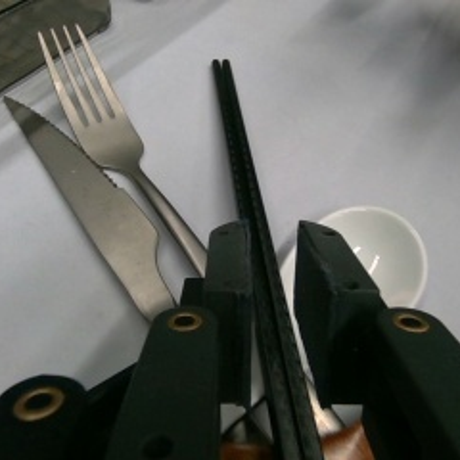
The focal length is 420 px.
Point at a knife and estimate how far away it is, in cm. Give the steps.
Position in the image: (117, 227)
Edge pixels: (74, 212), (114, 185)
Span in pixels = √((114 - 74)² + (212 - 185)²) = 48 px
Physical span ≈ 1.8 cm
Distance = focal length × physical span / span in pixels = 420 × 1.8 / 48 = 15.8 cm
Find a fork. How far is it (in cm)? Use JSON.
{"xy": [102, 125], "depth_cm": 17.5}
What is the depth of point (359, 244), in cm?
14.8
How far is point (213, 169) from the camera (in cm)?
17.6
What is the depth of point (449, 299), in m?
0.16
